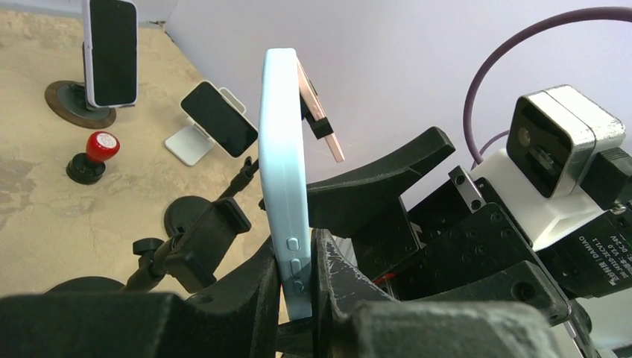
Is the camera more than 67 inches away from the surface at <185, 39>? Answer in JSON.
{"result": false}
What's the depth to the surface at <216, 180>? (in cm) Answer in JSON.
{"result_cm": 63.9}
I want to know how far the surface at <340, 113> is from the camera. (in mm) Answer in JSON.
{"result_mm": 811}
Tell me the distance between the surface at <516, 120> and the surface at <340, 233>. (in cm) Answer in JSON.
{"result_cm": 11.9}
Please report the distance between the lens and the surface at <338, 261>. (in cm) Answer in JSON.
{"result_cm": 10.4}
